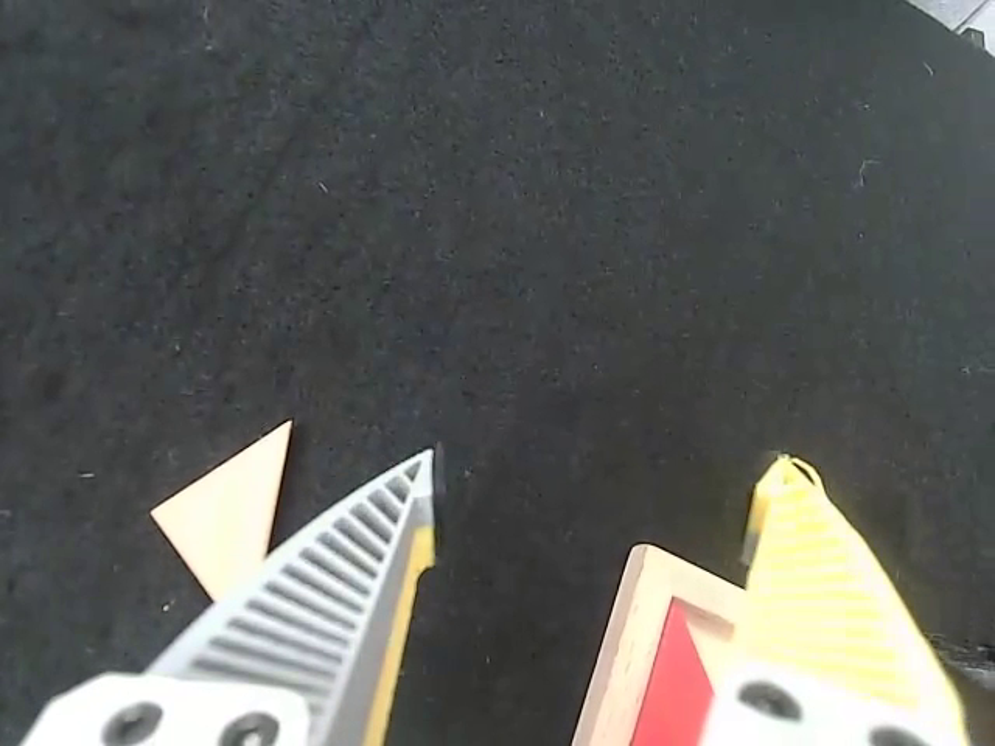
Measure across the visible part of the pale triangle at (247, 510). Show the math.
Actual size ≈ 2.0 cm
Opposite edges: (218, 466), (268, 541)
Apparent size = sqrt((268 - 218)^2 + (541 - 466)^2) = 90 px
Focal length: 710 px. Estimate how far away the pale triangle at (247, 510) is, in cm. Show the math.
Depth = focal length * actual size / apparent size = 710 * 2.0 / 90 = 15.8 cm
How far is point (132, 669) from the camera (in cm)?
14.6
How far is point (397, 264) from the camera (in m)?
0.19
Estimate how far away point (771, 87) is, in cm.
26.0
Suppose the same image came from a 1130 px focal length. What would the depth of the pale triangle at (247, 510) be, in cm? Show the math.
Depth = focal length * actual size / apparent size = 1130 * 2.0 / 90 = 25.1 cm
